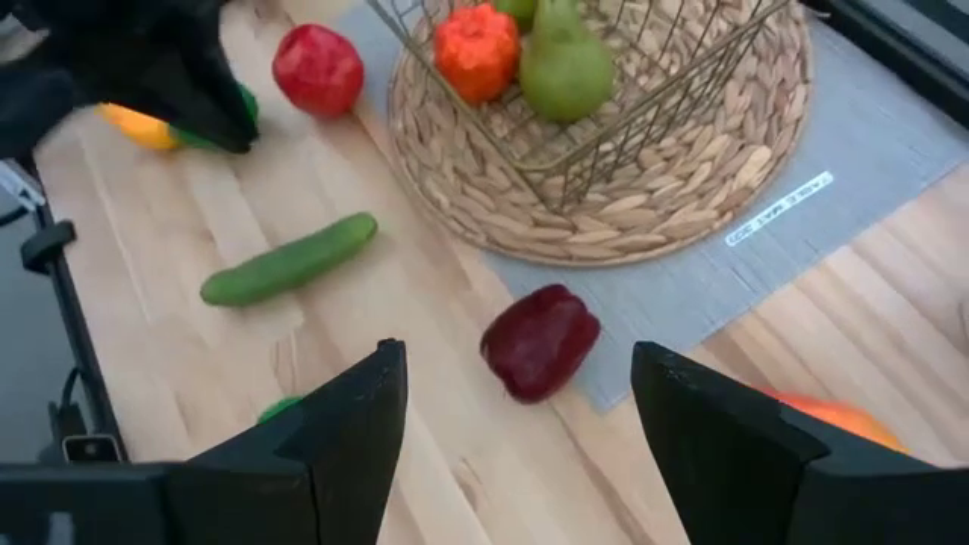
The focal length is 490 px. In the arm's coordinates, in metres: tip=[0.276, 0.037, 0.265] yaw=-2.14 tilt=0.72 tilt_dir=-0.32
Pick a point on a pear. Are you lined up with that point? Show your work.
Pear: at (563, 68)
Going straight down, the gripper lands at: (573, 420)
Error right in the picture ≈ 0.011 m (as if seen from straight overhead; perspective puts the point's pixel left of the landing spot)
Error up in the picture ≈ 0.257 m
Picture right, in the arm's axes = (cos(yaw), sin(yaw)) = (cos(-2.14), sin(-2.14)) = (-0.539, -0.842)
Picture up, in the arm's axes = (-sin(yaw), cos(yaw)) = (0.842, -0.539)
Move = error right * picture right + error up * picture up = 0.011 * (-0.539, -0.842) + 0.257 * (0.842, -0.539) = (0.210, -0.148) m
Target = tip + move = (0.276, 0.037) + (0.210, -0.148) = (0.486, -0.111) m
Length of the move = sqrt(0.210^2 + (-0.148)^2) = 0.257 m
Lined up (within 0.02 m)? 0.257 >= 0.02, so no
